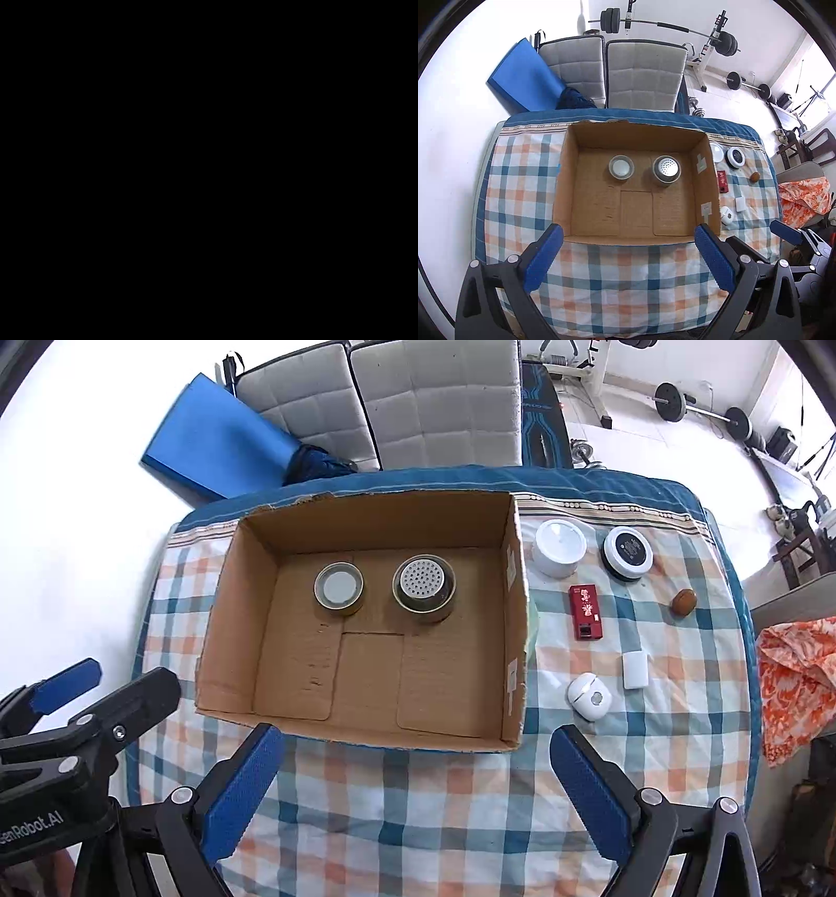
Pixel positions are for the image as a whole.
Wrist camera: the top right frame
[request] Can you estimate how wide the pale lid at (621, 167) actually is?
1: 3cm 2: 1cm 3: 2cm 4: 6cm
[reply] 4
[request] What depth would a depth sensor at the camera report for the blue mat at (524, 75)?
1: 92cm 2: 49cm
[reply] 2
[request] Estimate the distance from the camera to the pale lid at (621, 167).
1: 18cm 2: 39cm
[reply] 2
